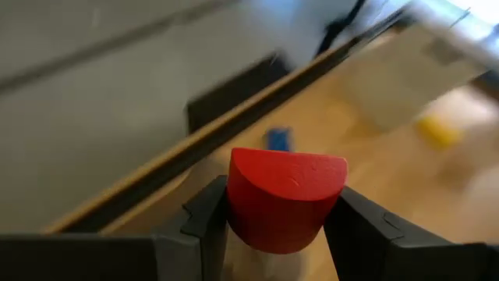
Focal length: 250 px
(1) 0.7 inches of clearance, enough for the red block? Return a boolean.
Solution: false
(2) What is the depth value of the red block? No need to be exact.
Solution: 3 inches
